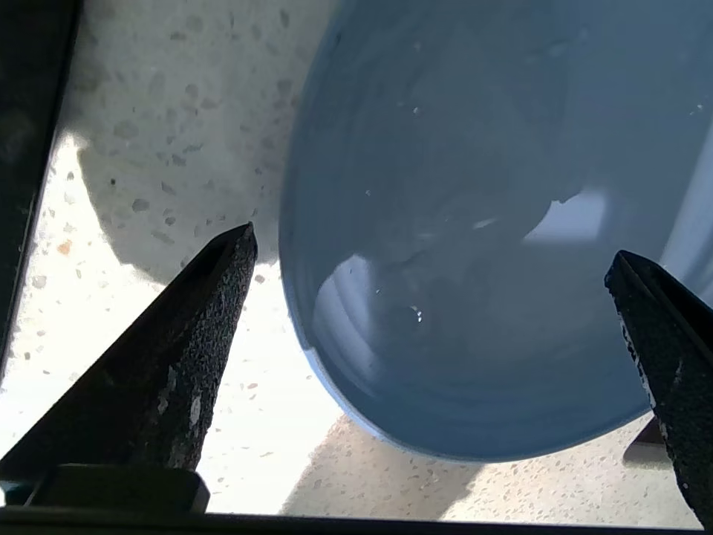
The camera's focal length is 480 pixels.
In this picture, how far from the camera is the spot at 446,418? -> 157 millimeters
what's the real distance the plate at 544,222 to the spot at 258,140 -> 90 millimeters
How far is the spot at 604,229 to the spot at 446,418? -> 83 millimeters
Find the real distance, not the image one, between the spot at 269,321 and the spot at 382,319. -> 34 millimeters
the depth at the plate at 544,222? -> 149 millimeters
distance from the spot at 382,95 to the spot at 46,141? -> 72 millimeters
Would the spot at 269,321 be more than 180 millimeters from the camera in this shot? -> No
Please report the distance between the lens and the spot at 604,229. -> 158 millimeters
